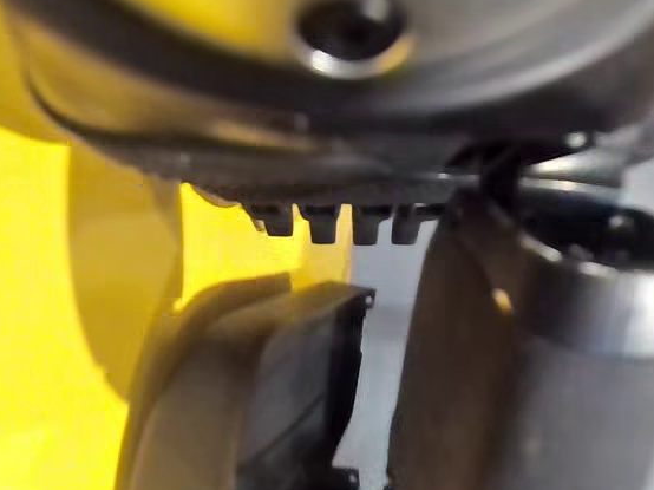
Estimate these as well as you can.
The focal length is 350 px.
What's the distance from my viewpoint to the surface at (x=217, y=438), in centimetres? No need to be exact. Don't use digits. Ten centimetres
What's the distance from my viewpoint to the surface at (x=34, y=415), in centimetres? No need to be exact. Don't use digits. Nine centimetres
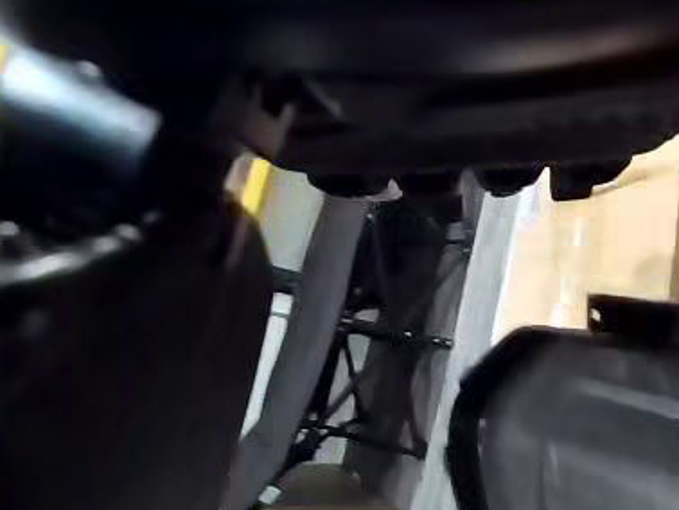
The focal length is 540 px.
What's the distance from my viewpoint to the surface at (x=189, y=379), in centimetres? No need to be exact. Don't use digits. Six centimetres
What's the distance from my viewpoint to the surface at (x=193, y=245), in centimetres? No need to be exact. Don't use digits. Six centimetres
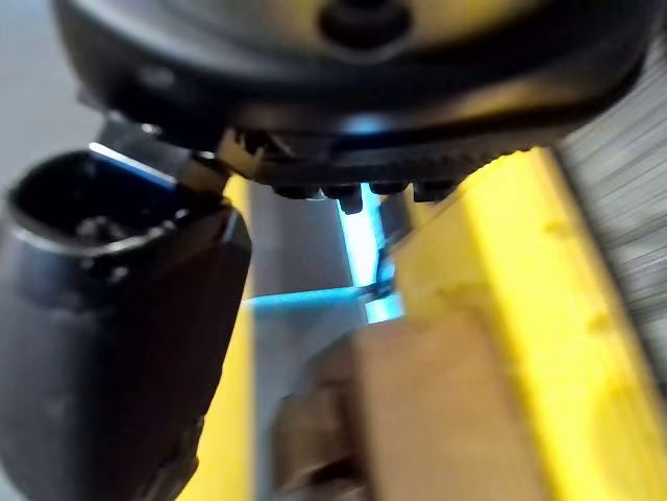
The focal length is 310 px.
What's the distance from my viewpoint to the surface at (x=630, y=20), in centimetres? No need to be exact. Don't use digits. Four centimetres
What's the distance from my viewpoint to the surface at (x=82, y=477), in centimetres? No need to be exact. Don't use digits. Six centimetres
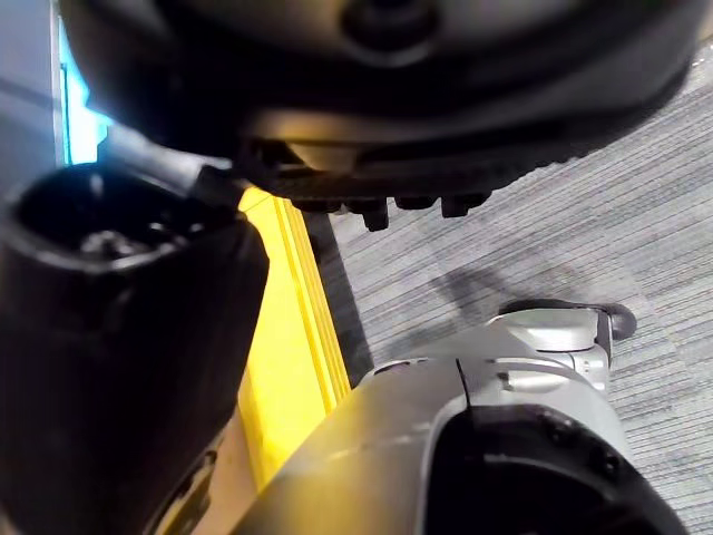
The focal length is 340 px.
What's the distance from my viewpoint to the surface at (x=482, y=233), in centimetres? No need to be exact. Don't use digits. Sixty-two centimetres
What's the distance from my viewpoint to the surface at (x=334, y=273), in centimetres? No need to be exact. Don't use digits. Seventy-four centimetres
